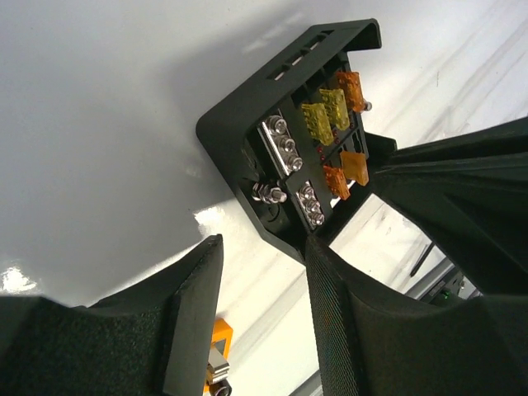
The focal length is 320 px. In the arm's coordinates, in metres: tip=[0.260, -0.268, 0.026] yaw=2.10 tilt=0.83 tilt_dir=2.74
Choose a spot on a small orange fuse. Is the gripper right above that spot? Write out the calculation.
Small orange fuse: at (336, 181)
Going straight down, the gripper lands at: (226, 223)
Gap right in the picture ~ 0.044 m
Gap up in the picture ~ 0.020 m
Picture right, in the arm's axes = (cos(yaw), sin(yaw)) = (cos(2.10), sin(2.10)) = (-0.505, 0.863)
Picture up, in the arm's axes = (-sin(yaw), cos(yaw)) = (-0.863, -0.505)
Move = gap right * picture right + gap up * picture up = 0.044 * (-0.505, 0.863) + 0.020 * (-0.863, -0.505) = (-0.039, 0.028) m
Goal = tip + move = (0.260, -0.268) + (-0.039, 0.028) = (0.221, -0.240) m
Length of the move = sqrt((-0.039)**2 + 0.028**2) = 0.048 m
Lined up (within 0.02 m)? 0.048 >= 0.02, so no
